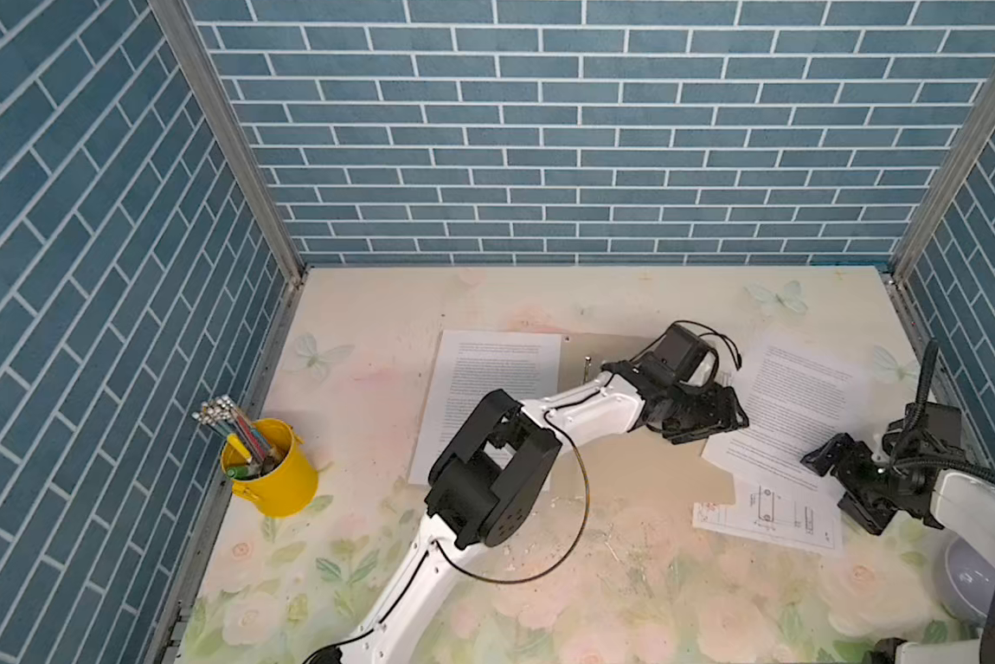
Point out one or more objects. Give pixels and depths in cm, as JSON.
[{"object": "coloured pens bundle", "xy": [223, 412], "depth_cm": 82.8}, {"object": "yellow pen cup", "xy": [266, 462], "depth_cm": 83.9}]
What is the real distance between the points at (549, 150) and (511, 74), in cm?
14.5
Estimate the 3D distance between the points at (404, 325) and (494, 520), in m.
0.627
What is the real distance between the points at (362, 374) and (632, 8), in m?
0.717
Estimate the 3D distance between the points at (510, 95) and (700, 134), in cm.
31.8
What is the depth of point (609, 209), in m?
1.174
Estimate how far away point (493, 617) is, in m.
0.831
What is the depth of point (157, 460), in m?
0.861
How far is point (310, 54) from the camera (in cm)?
94.8
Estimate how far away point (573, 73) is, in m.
0.972
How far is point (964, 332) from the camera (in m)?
1.095
